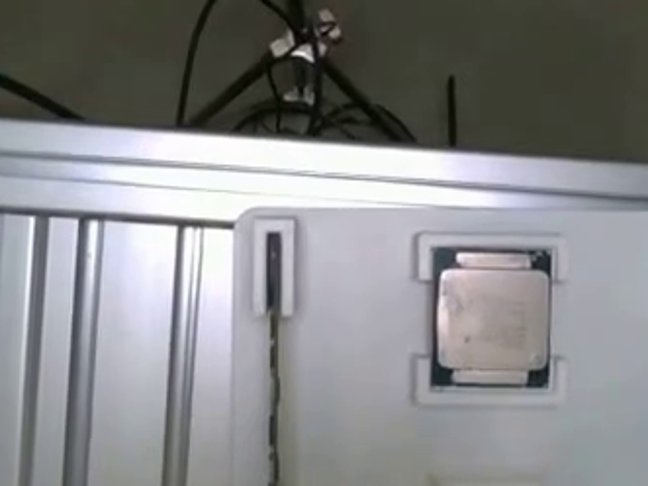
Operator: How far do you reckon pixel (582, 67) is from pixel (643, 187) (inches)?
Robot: 37.1in
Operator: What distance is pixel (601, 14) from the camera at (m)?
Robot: 1.185m
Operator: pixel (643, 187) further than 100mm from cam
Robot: Yes
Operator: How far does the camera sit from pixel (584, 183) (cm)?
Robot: 31.0cm
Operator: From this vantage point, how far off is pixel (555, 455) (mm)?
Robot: 302mm
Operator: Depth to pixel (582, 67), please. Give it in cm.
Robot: 118.0cm
